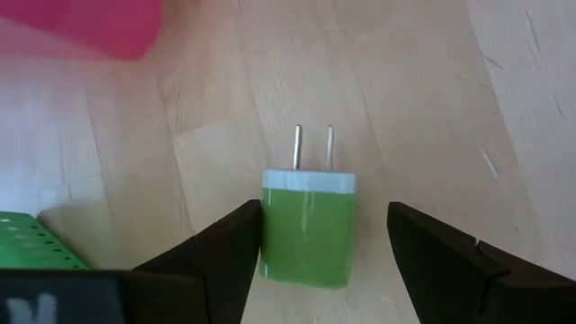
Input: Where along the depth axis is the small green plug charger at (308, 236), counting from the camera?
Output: 9.7 cm
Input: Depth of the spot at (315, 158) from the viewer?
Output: 12.4 cm
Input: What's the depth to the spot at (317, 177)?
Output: 9.7 cm
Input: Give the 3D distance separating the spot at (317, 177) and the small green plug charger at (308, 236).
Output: 2.0 cm
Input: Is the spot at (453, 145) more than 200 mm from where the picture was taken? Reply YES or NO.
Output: NO
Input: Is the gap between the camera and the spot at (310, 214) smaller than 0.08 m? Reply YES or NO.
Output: NO
